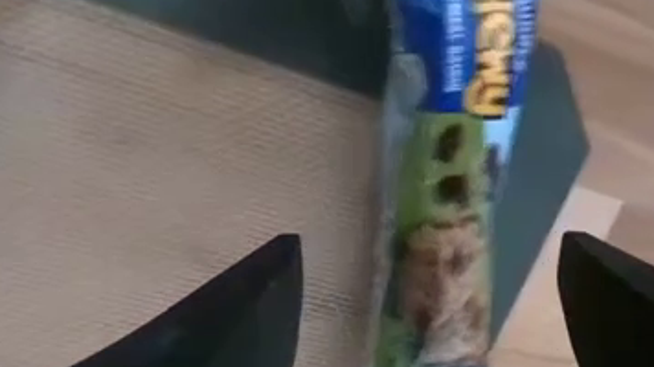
(1) The distance from the gripper fingertips to the blue-silver bar @ (447, 144) is what? Roughly is fine. Tell me briefly.
Solution: From the end effector fingertips to the blue-silver bar @ (447, 144) it is 3 cm.
